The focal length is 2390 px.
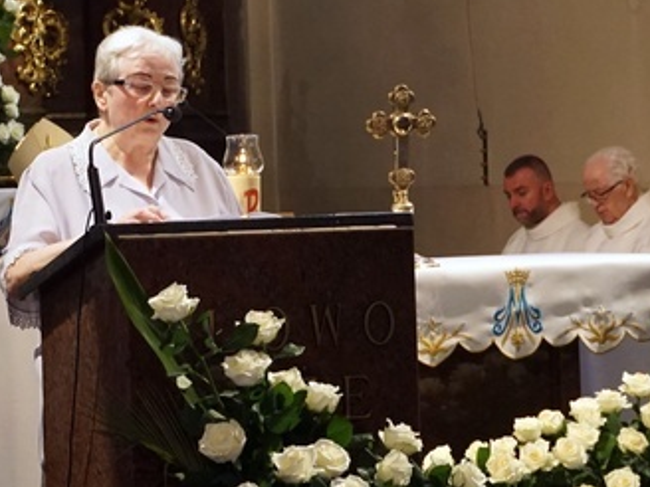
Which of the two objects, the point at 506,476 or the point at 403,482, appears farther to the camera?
the point at 506,476

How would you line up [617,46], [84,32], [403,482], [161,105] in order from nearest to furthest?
1. [403,482]
2. [161,105]
3. [617,46]
4. [84,32]

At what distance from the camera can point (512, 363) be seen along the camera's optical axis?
7082 mm

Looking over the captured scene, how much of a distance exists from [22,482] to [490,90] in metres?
5.77

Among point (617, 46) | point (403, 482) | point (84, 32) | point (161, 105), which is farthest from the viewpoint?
point (84, 32)

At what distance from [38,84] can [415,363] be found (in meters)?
8.37

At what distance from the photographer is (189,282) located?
14.0 ft

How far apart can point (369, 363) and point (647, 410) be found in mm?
1529

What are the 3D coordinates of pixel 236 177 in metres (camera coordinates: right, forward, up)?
(-0.21, 5.79, 0.16)

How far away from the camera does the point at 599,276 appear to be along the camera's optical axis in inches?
261

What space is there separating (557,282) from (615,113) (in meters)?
4.62

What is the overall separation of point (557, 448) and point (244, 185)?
978mm

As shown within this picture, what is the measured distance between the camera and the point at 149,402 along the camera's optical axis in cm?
416

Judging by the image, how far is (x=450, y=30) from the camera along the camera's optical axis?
12.4m

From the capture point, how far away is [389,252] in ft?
14.3

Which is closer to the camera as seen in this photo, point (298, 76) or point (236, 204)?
point (236, 204)

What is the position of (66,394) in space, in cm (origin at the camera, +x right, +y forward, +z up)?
(-49, 455, -29)

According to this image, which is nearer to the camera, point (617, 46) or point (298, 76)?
point (617, 46)

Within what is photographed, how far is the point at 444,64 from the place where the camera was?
491 inches

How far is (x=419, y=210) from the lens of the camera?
12.6 metres

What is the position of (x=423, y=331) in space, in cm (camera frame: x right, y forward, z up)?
(26, 647, -24)

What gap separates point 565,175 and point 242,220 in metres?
7.36

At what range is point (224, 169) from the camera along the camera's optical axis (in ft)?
18.6
